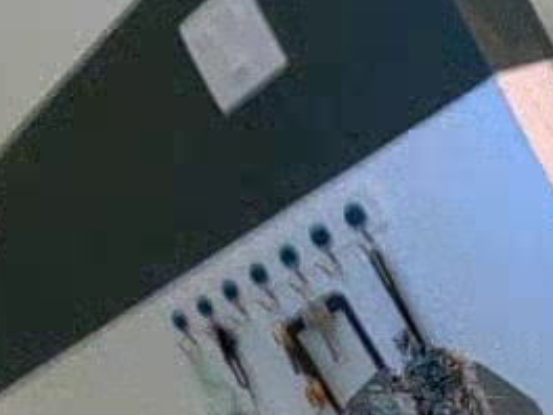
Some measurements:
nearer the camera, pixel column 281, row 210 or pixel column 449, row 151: pixel column 449, row 151
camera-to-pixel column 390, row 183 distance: 648 mm
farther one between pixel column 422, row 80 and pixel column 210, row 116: pixel column 210, row 116
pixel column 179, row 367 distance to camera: 840 mm
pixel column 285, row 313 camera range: 737 mm
